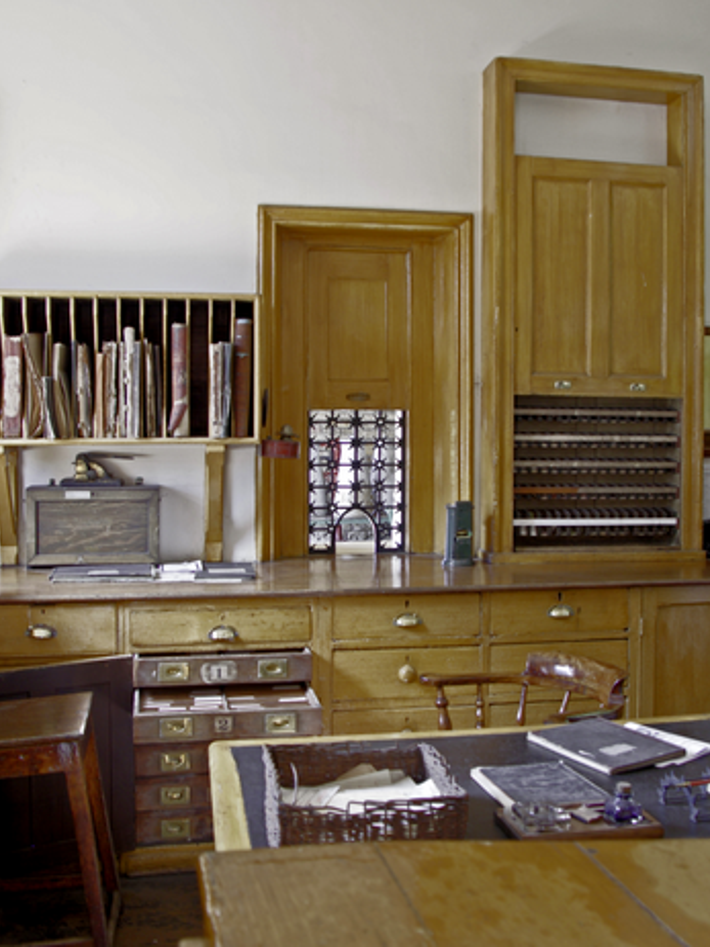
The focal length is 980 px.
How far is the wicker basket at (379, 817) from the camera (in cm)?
161.5
